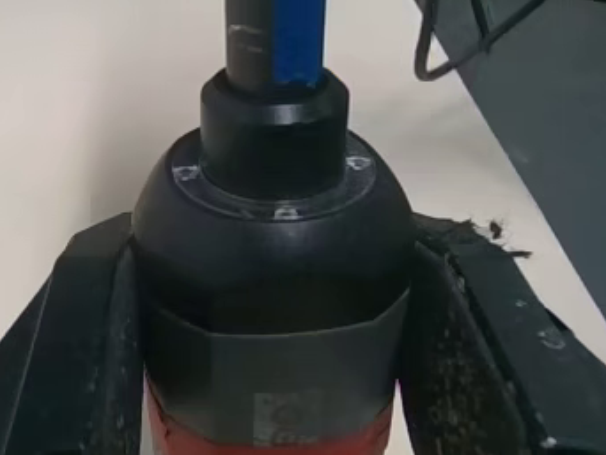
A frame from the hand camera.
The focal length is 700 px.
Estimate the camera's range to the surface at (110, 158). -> 35.1cm.
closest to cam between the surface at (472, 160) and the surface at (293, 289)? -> The surface at (293, 289).
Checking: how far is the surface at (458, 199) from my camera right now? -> 34.9cm.
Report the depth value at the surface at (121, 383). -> 7.1cm.
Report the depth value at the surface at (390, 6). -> 52.8cm.
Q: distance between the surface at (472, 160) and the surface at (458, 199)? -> 3.6cm.
